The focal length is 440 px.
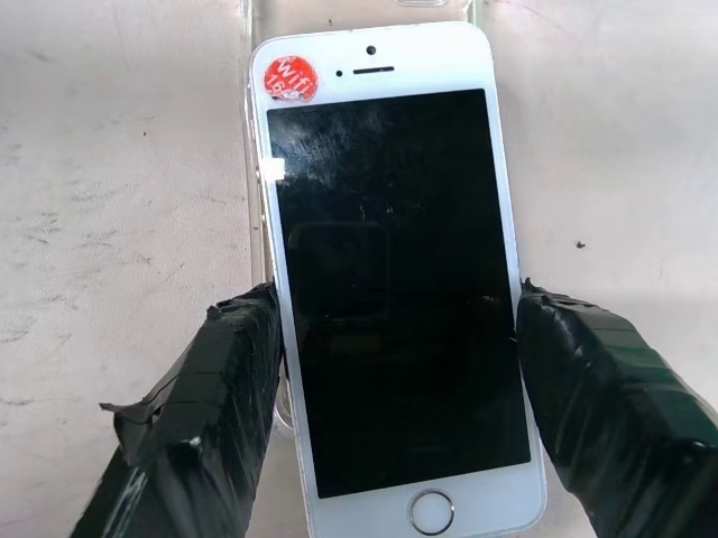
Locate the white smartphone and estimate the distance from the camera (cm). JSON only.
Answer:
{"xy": [392, 281], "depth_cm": 9.6}

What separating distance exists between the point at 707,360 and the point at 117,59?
0.17 m

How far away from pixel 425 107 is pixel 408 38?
1.6 cm

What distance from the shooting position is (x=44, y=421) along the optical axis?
0.10 metres

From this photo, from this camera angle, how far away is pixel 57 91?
101mm

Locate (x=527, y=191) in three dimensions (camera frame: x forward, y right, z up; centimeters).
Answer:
(11.5, 4.6, 2.0)

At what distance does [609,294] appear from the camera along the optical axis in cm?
11.9

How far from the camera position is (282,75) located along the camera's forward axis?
9.6 cm

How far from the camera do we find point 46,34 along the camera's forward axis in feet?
0.33

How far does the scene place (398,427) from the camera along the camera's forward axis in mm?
95

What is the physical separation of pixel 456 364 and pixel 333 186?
0.154 ft

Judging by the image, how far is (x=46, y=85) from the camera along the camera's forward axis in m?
0.10

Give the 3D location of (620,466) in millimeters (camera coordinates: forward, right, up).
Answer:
(61, 38, -28)

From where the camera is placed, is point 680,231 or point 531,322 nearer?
point 531,322

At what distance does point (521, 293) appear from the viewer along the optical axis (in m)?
0.10

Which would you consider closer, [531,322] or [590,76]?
[531,322]

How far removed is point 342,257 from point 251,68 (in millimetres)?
46
